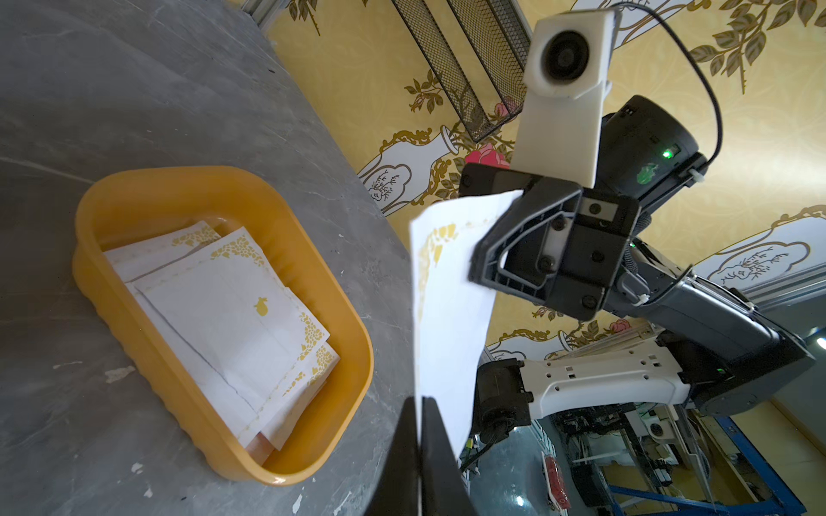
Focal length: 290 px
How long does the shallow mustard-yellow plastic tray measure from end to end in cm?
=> 23.9
